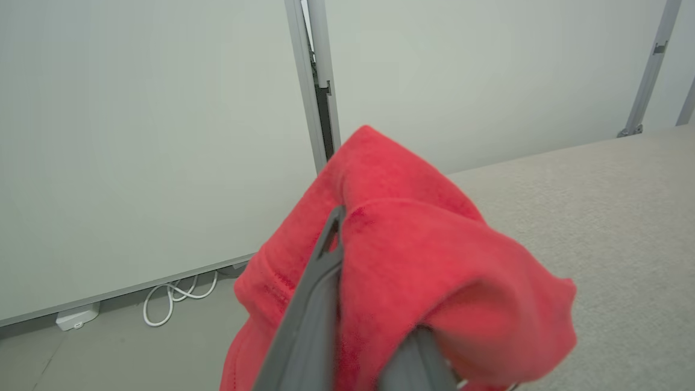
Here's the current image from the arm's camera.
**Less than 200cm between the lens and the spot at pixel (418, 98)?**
yes

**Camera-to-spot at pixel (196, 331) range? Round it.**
72cm

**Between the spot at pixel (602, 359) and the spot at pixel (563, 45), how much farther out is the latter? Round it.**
54cm

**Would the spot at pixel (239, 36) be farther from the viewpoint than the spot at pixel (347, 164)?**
yes

